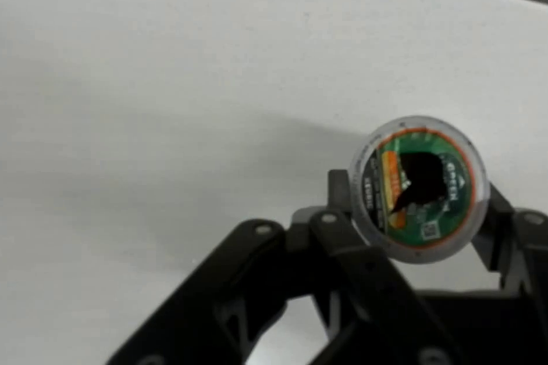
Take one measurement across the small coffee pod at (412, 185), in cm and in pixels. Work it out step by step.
Real size: about 4.8 cm
Edge pixels: (361, 149), (476, 231)
Size in pixels = sqrt((476 - 361)^2 + (231 - 149)^2) = 141 px
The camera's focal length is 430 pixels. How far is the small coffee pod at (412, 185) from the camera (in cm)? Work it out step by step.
Distance = focal length * real size / size in pixels = 430 * 4.8 / 141 = 14.6 cm
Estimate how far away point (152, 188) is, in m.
0.234
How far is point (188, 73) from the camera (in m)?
0.213
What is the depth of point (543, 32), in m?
0.175
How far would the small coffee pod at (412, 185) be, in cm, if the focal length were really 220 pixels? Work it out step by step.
Distance = focal length * real size / size in pixels = 220 * 4.8 / 141 = 7.5 cm
